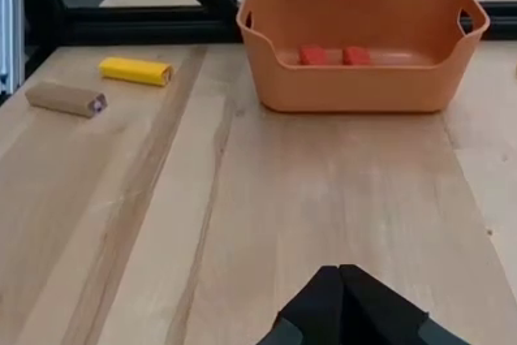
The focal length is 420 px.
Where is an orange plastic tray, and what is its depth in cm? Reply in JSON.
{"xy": [393, 17], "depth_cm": 43.5}
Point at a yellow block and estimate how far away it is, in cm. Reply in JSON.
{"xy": [136, 70], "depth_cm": 42.3}
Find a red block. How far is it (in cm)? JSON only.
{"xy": [356, 55], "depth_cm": 43.6}
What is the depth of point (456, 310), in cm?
23.6
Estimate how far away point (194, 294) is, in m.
0.25
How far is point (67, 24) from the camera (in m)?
0.50
